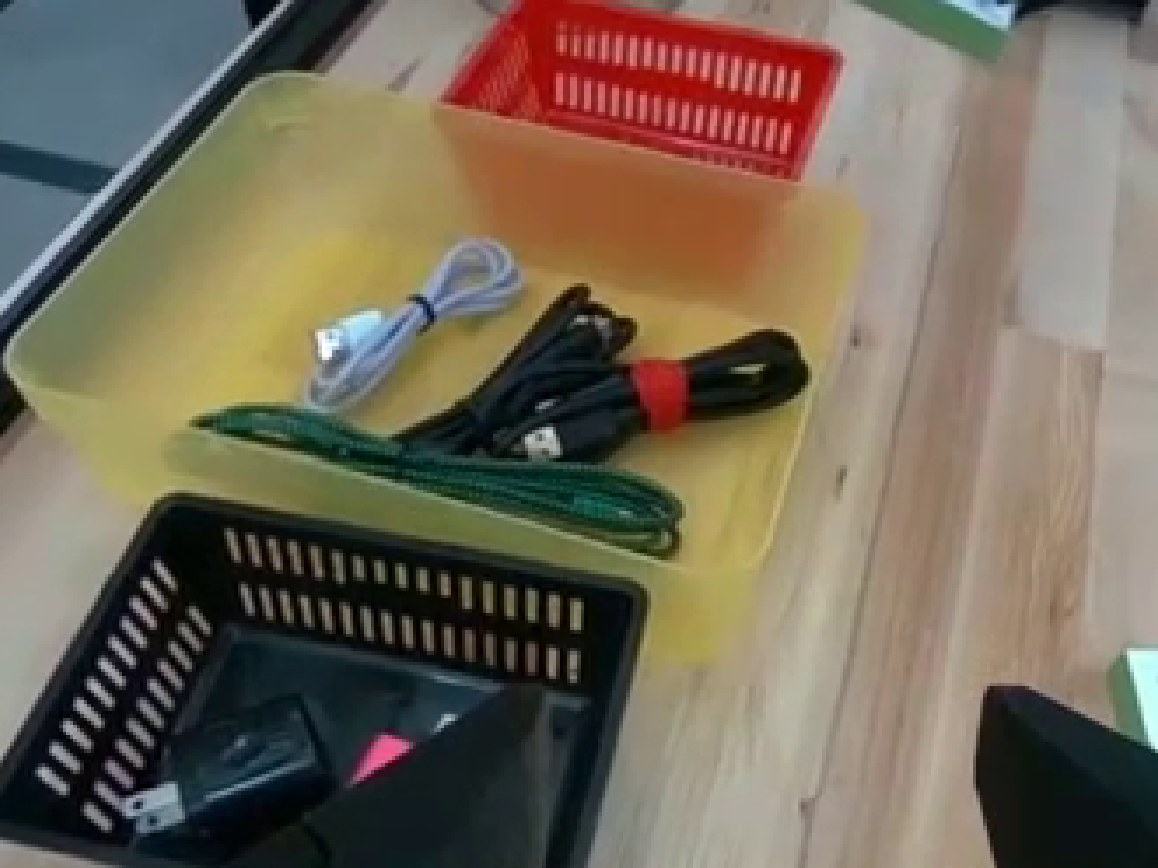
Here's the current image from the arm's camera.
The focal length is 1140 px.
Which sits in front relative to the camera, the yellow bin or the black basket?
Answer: the black basket
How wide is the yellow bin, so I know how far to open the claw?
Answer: approx. 26.0cm
